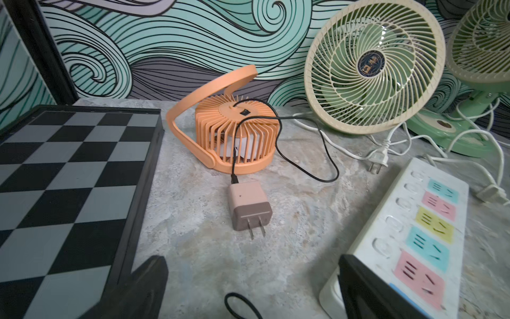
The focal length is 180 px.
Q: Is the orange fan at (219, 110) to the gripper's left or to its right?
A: The orange fan at (219, 110)? left.
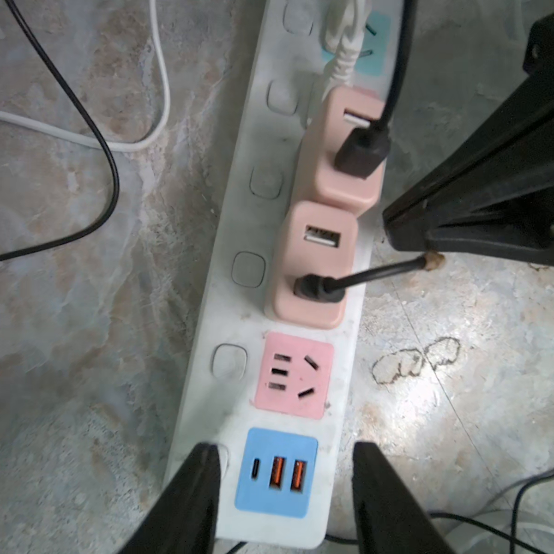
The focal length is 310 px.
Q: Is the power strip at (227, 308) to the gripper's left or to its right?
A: The power strip at (227, 308)? left.
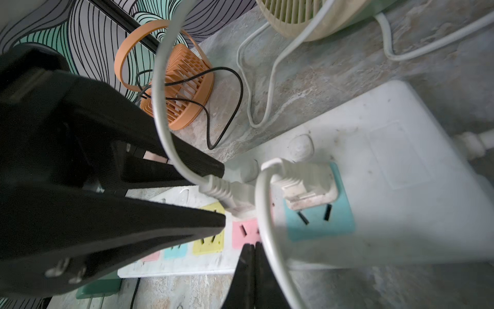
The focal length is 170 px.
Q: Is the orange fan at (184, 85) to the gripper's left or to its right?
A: The orange fan at (184, 85)? left.
